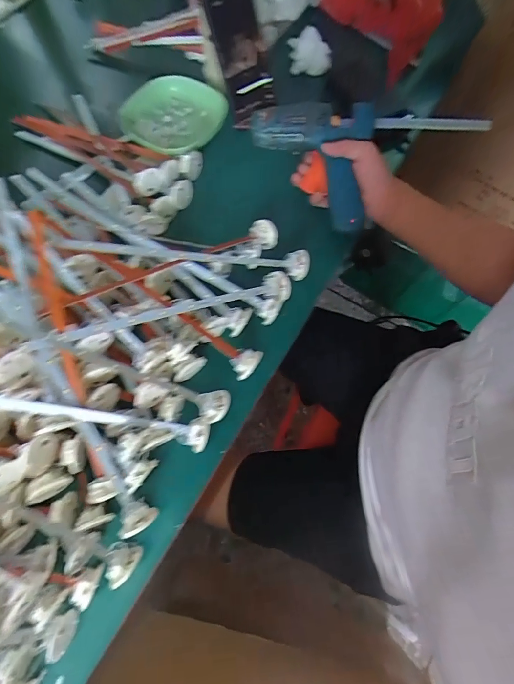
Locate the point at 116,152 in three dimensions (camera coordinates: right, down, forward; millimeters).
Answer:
(-211, -283, 541)

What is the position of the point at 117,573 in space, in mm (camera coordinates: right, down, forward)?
(-134, 223, 348)

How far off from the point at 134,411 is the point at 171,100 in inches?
19.64

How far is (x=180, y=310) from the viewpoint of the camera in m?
0.404

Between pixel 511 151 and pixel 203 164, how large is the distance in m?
0.605

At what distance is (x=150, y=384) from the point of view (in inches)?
14.86

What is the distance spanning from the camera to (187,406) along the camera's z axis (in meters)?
0.402

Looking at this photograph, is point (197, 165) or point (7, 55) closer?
point (197, 165)

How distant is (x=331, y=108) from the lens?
1.585 ft

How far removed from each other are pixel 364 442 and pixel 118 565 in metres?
0.345

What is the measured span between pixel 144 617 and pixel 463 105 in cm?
93.6

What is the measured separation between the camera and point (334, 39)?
2.139 feet

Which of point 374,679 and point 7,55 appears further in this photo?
point 7,55

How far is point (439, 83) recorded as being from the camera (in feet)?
2.143

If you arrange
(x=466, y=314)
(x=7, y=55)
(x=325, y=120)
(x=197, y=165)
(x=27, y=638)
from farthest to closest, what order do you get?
(x=466, y=314) → (x=7, y=55) → (x=197, y=165) → (x=325, y=120) → (x=27, y=638)

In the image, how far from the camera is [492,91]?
0.607 metres

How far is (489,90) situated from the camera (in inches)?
23.76

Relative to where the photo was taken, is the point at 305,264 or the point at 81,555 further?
the point at 305,264

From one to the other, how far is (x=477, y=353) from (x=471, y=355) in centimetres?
1.0

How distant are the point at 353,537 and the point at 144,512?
1.258ft

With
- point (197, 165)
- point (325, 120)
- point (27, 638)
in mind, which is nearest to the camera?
point (27, 638)

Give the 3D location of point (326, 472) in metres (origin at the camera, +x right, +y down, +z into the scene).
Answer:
(0.120, 0.226, 0.625)

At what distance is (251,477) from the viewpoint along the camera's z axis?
62.8 centimetres
